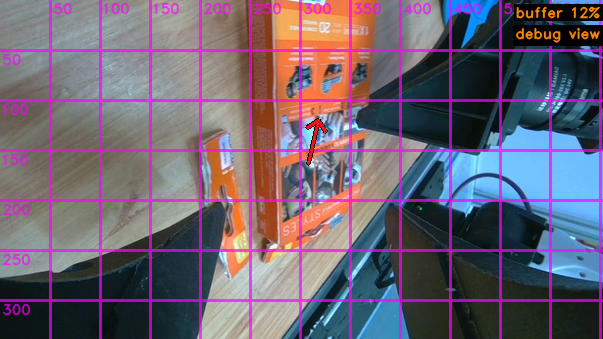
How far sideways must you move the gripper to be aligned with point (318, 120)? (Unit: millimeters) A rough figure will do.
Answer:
Something like 9 mm right.
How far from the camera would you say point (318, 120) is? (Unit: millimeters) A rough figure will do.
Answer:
About 203 mm from the camera.
